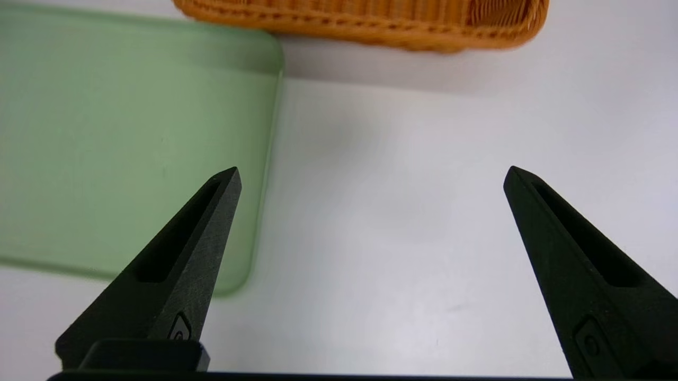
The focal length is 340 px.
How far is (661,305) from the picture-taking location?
6.7 cm

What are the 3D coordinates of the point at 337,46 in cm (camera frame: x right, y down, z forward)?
(-0.4, -15.0, 35.1)

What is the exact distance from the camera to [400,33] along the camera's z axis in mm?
260

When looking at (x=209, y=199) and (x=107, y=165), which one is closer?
(x=209, y=199)

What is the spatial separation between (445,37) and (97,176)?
35.5cm

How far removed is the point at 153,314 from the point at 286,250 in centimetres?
27.7

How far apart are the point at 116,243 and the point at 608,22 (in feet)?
1.788

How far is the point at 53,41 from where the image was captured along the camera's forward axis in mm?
360

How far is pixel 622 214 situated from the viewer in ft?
1.083

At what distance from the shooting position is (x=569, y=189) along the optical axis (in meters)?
0.334

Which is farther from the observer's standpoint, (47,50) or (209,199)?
(47,50)

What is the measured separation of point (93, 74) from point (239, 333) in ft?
1.006

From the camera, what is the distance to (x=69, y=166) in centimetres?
35.0

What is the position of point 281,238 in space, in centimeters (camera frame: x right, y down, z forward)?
(-5.9, 4.5, 33.9)

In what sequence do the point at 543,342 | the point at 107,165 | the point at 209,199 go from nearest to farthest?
1. the point at 209,199
2. the point at 543,342
3. the point at 107,165

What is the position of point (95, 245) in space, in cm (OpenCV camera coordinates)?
(-24.8, 5.4, 34.3)

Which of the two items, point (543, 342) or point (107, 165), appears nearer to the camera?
point (543, 342)

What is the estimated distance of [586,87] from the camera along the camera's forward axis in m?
0.341

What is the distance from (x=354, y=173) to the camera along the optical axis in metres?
0.342

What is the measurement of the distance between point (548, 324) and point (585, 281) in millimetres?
306

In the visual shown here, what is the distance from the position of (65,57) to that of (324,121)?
28.2 centimetres

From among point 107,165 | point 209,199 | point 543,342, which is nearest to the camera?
point 209,199

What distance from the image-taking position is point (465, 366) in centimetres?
32.4
